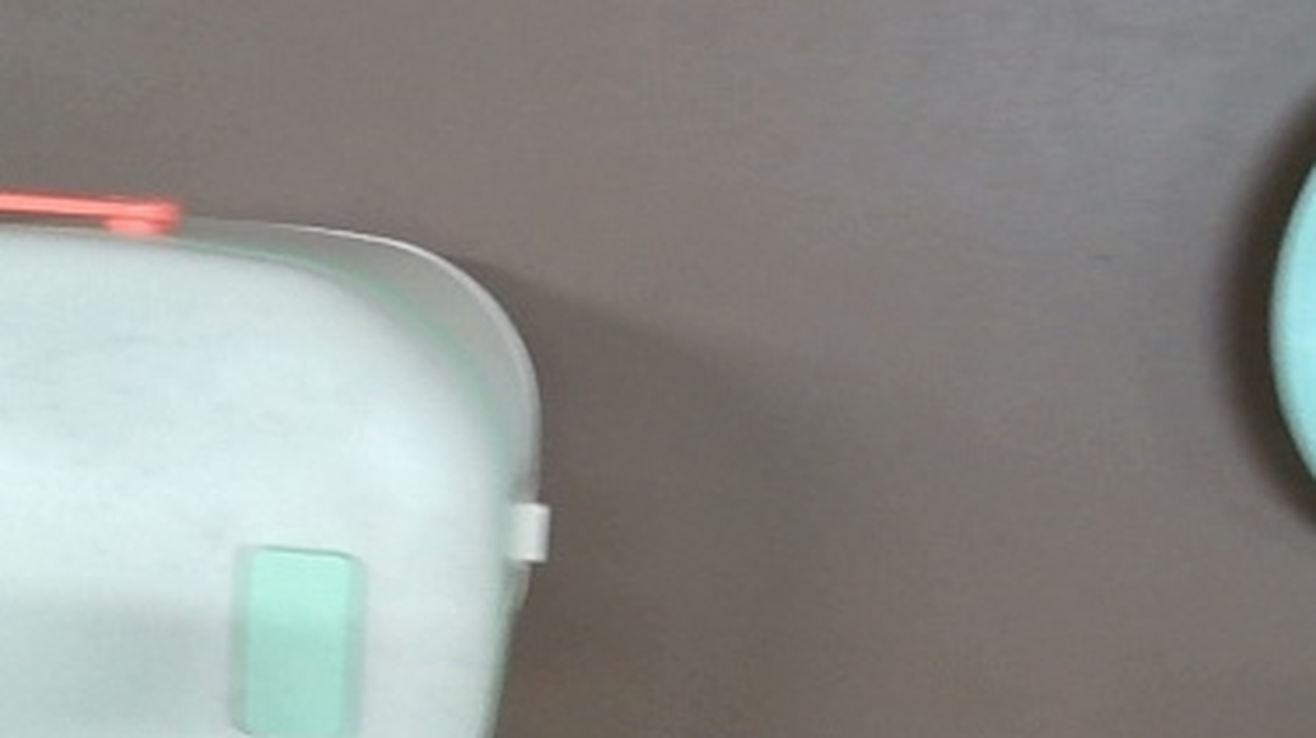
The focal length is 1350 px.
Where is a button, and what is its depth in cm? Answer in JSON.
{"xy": [306, 641], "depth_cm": 29.1}
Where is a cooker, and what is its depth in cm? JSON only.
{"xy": [106, 561], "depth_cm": 28.6}
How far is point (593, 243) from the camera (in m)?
0.452
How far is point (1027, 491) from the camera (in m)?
0.468
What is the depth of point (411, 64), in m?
0.441
